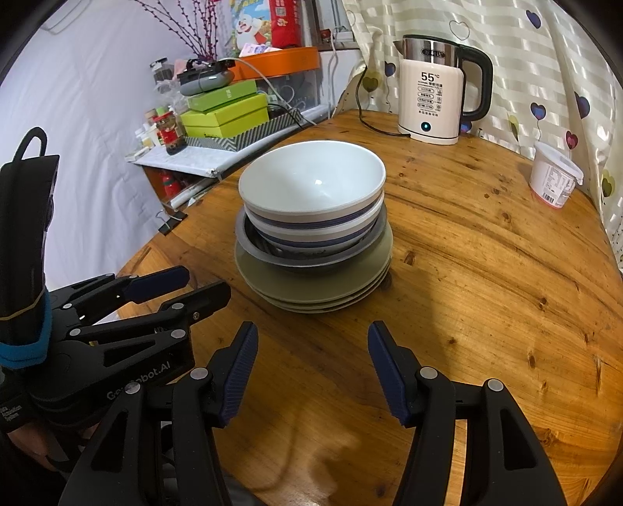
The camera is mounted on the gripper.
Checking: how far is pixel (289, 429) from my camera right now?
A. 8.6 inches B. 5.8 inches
B. 5.8 inches

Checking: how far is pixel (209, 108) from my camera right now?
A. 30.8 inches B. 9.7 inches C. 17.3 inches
C. 17.3 inches

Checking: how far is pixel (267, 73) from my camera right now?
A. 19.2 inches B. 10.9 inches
A. 19.2 inches

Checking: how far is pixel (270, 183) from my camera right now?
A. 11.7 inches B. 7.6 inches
B. 7.6 inches

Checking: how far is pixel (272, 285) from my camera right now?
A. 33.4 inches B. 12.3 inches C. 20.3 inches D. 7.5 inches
D. 7.5 inches

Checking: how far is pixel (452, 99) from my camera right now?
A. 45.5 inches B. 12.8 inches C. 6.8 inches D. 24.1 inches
B. 12.8 inches

